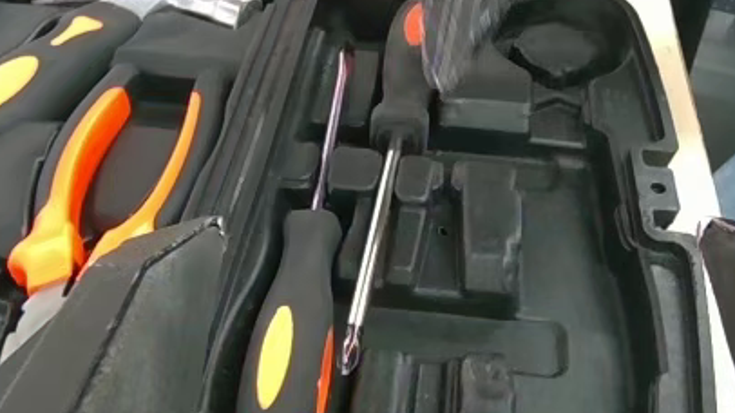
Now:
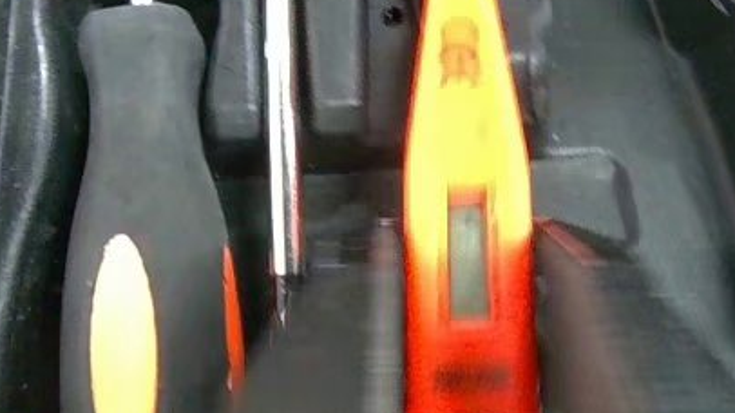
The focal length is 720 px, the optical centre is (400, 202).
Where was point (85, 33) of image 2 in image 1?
[287, 219]
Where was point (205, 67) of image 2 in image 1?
[340, 243]
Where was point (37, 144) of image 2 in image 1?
[256, 263]
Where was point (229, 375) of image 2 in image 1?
[320, 379]
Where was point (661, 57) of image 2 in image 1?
[601, 274]
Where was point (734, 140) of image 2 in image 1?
[632, 323]
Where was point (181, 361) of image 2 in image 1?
[299, 364]
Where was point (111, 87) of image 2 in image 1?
[294, 244]
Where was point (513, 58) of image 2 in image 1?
[495, 257]
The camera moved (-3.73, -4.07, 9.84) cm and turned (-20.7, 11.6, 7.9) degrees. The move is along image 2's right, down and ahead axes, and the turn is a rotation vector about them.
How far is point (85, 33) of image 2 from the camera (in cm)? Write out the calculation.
Same point in image 1: (287, 219)
Lens distortion: small
Without the rotation = (287, 219) rotated by (20.7, -11.6, -7.9) degrees = (103, -29)
Parallax in y = -29 - 33 = -62 px
Pixels from centre = -29 - 202 = -231 px
Depth = (focal length * move down - pixels from centre * move ahead) / parallax = (720 * (-4.07) - (-231) * 9.84) / (-62) = (-2930.4 - (-2273.04)) / (-62) = -657.36 / (-62) = 10.6 cm
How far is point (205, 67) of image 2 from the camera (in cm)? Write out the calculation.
Same point in image 1: (340, 243)
Lens distortion: small
Without the rotation = (340, 243) rotated by (20.7, -11.6, -7.9) degrees = (169, -8)
Parallax in y = -8 - 67 = -75 px
Pixels from centre = -8 - 202 = -210 px
Depth = (focal length * move down - pixels from centre * move ahead) / parallax = (720 * (-4.07) - (-210) * 9.84) / (-75) = (-2930.4 - (-2066.4)) / (-75) = -864 / (-75) = 11.5 cm
